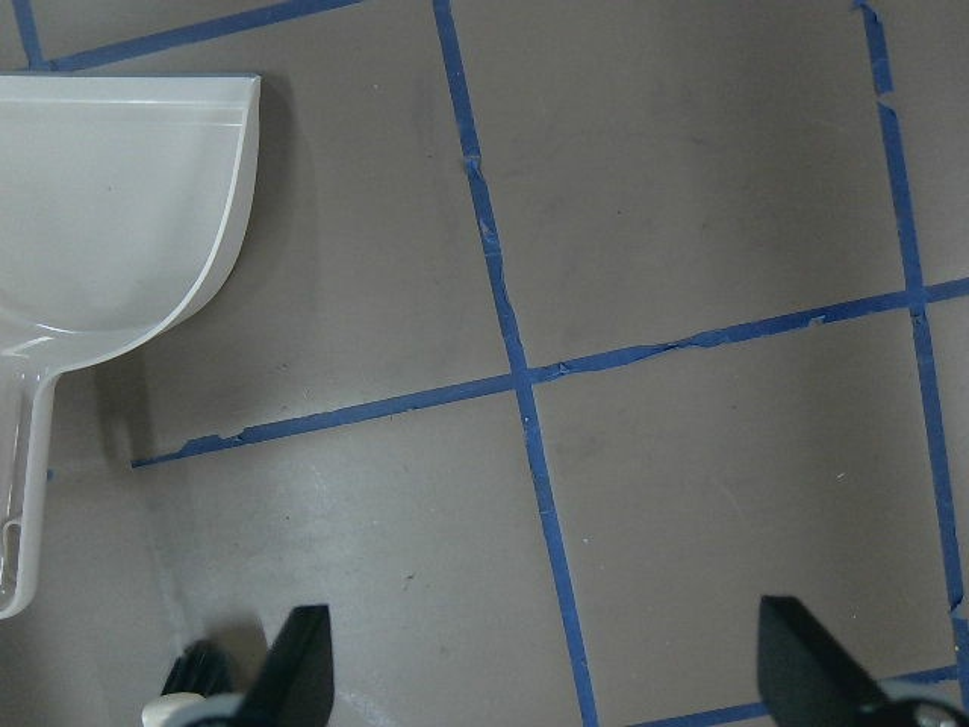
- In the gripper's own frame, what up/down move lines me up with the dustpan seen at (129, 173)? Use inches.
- Up 5.6 in.
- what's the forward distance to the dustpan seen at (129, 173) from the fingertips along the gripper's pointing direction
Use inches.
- 10.9 in.
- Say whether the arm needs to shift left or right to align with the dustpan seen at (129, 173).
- Left.
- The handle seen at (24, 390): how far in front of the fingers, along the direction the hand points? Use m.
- 0.222 m.
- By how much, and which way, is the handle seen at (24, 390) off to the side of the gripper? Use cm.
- Left 26.3 cm.
